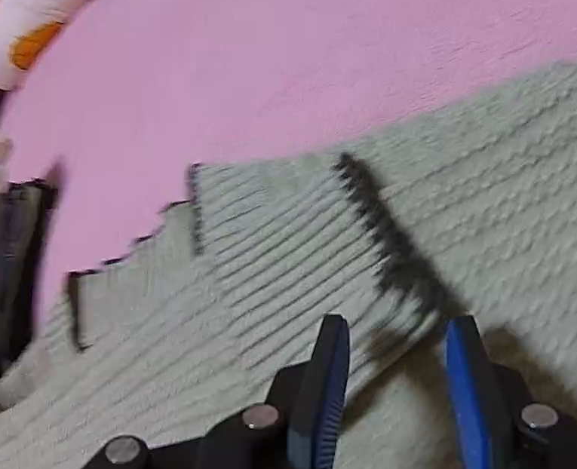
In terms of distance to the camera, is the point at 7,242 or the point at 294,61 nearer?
the point at 294,61

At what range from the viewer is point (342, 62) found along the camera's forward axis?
236 mm

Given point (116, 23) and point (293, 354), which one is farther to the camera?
point (116, 23)

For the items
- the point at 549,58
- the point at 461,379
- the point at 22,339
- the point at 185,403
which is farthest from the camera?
the point at 22,339

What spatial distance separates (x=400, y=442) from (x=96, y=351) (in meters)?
0.214

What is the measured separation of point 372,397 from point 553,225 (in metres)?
0.080

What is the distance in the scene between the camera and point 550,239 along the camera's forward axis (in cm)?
12.3

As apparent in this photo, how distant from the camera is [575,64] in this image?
0.133 metres

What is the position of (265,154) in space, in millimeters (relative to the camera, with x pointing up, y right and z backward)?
(42, -13, -243)

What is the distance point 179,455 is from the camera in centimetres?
7.9

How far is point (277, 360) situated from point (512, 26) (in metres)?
0.174

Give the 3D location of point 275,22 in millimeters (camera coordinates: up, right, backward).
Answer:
(148, -15, -304)

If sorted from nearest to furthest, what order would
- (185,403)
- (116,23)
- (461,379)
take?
1. (461,379)
2. (185,403)
3. (116,23)

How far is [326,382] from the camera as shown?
0.305 ft

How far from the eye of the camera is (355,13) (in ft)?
0.816

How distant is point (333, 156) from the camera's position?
197 millimetres

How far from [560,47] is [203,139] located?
0.717ft

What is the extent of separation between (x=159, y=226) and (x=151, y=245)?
1.2 cm

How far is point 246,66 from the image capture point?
30.0 cm

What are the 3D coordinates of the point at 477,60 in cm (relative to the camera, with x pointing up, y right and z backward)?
(7.6, 8.0, -17.7)

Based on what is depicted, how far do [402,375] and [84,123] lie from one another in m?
0.482

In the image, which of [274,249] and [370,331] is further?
[274,249]

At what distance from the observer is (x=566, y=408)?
10.1 centimetres
